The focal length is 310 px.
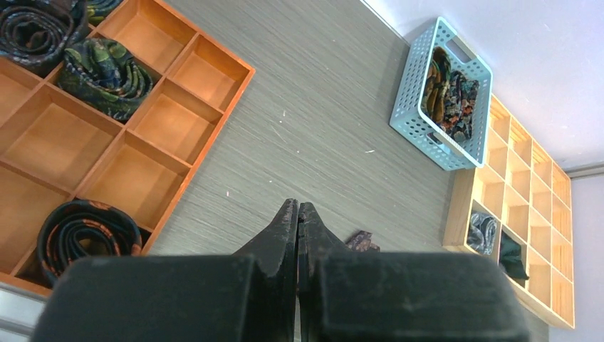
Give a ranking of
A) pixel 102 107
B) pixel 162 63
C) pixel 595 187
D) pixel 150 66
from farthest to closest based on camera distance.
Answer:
pixel 595 187
pixel 162 63
pixel 150 66
pixel 102 107

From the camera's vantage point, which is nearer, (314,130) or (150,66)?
(150,66)

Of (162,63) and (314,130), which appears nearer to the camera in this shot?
(162,63)

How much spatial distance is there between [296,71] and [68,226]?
1.315ft

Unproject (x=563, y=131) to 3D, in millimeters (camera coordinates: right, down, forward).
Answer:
(715, -113, 830)

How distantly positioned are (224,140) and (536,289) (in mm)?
803

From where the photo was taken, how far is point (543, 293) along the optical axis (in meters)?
0.719

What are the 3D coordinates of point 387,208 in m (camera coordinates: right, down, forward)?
(0.162, 0.066, 0.578)

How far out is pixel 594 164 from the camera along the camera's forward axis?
0.882m

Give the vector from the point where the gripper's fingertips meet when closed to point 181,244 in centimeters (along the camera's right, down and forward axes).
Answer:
(-14.8, 7.1, 23.3)

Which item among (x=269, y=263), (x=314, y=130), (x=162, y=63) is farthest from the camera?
(x=314, y=130)

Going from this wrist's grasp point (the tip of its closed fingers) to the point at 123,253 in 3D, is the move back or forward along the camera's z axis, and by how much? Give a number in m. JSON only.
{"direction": "forward", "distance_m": 0.151}

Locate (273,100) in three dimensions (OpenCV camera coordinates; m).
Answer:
(-0.045, -0.119, 0.501)

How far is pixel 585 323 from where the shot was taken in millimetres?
738

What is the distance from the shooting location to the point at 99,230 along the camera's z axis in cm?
29.6

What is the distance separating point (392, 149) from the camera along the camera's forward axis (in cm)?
62.0

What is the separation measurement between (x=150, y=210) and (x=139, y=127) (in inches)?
4.19

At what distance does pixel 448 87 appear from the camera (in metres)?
0.717

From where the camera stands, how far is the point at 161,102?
1.330 feet

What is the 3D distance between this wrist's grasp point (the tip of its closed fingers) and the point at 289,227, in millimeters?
43

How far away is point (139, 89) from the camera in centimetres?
34.9

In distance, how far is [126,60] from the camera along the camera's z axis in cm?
33.8

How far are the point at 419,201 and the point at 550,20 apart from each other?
0.455 m

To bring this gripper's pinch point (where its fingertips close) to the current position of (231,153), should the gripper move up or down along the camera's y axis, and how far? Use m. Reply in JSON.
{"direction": "up", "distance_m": 0.046}

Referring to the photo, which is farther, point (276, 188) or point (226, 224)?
point (276, 188)

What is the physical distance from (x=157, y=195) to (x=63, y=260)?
0.396ft

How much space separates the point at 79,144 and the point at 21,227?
0.329 ft
